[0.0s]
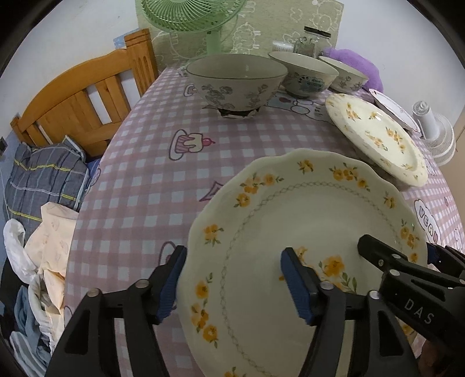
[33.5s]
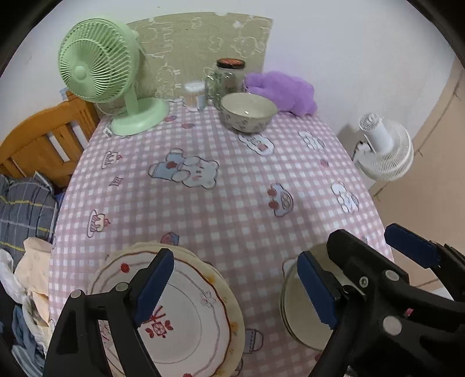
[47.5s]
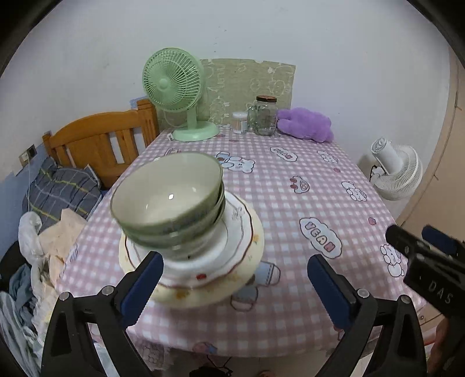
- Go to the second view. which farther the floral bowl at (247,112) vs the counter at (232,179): the floral bowl
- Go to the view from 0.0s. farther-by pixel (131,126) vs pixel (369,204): 8 cm
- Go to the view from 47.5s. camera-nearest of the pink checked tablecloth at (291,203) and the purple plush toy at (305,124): the pink checked tablecloth
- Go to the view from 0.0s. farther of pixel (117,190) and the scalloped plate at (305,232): pixel (117,190)
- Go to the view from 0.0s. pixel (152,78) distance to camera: 40 cm
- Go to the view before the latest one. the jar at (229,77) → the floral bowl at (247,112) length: 10 cm
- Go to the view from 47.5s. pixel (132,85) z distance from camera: 55 cm
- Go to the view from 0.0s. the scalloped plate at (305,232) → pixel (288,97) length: 25 cm
